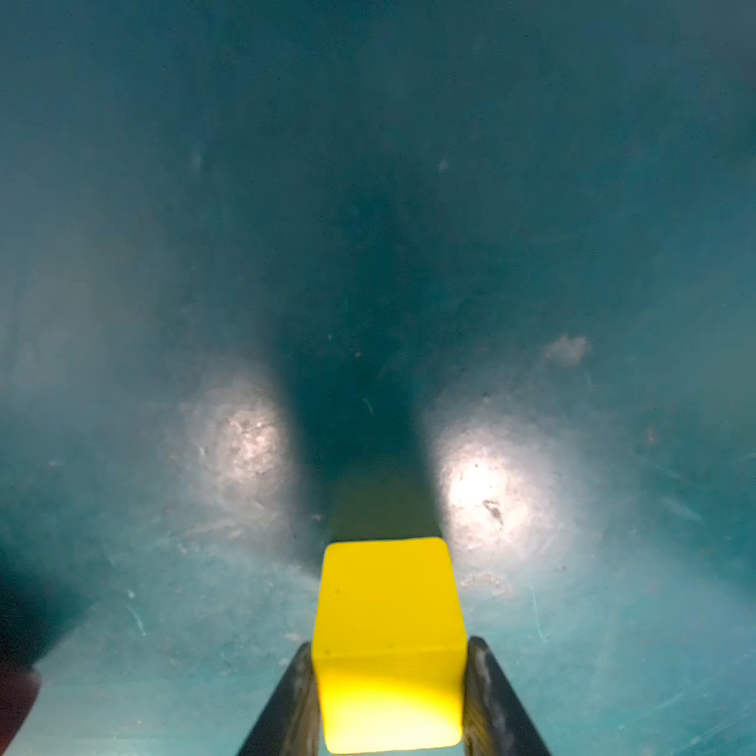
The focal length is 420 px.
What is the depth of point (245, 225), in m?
0.077
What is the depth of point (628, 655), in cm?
12.7
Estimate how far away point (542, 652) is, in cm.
12.5
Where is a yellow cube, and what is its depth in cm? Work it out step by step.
Location: (391, 639)
Opposite edges: (311, 649), (467, 641)
Apparent size = sqrt((467 - 311)^2 + (649 - 641)^2) = 156 px
Physical size: about 2.9 cm
Distance from the camera = focal length * physical size / apparent size = 420 * 2.9 / 156 = 7.8 cm
